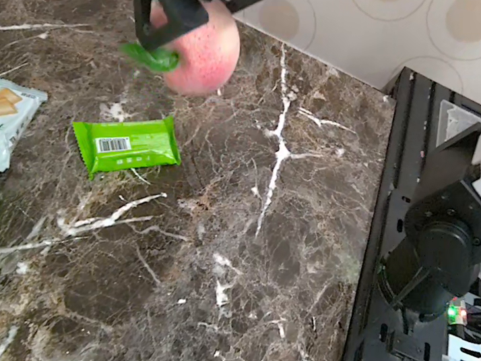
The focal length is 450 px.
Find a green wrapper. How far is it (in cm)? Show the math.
Location: (125, 145)
Endpoints: (81, 150), (174, 135)
Size in pixels = sqrt((174 - 81)^2 + (150 - 135)^2) = 94 px
Physical size ≈ 7.8 cm
Distance = focal length * physical size / size in pixels = 450 * 7.8 / 94 = 37.3 cm
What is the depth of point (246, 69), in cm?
51.9
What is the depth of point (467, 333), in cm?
41.6
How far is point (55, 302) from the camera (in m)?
0.319
